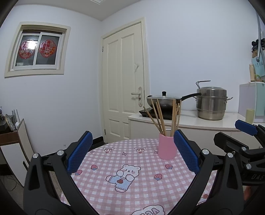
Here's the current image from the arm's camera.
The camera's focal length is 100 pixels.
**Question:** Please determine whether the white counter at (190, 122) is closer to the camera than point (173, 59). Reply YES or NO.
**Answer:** YES.

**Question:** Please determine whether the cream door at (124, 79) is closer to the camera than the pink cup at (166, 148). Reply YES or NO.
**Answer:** NO.

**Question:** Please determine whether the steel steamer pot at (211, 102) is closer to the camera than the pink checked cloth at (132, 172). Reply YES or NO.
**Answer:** NO.

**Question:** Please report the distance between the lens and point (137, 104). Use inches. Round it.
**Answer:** 53

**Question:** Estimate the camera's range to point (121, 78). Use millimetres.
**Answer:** 1452

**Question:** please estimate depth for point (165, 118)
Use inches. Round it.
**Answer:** 28

